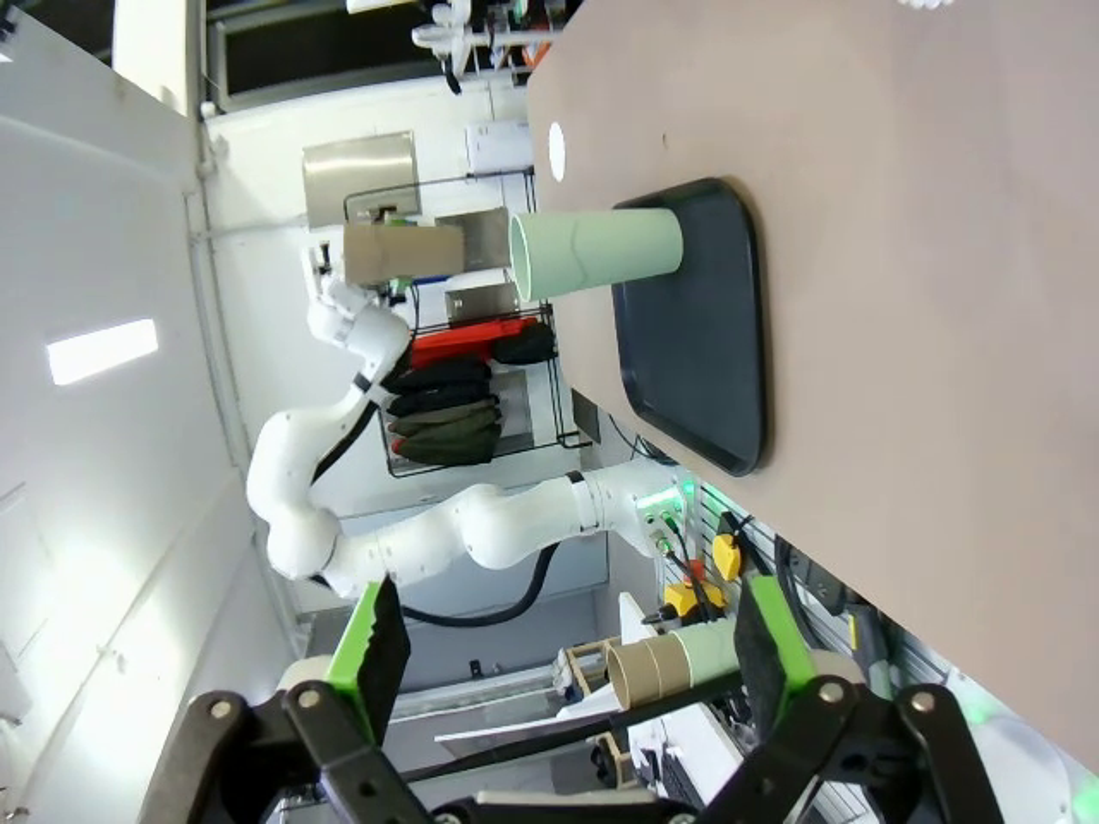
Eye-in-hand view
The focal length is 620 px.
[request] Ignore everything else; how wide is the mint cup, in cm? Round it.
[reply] approx. 7 cm
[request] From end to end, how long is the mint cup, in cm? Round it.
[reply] approx. 17 cm
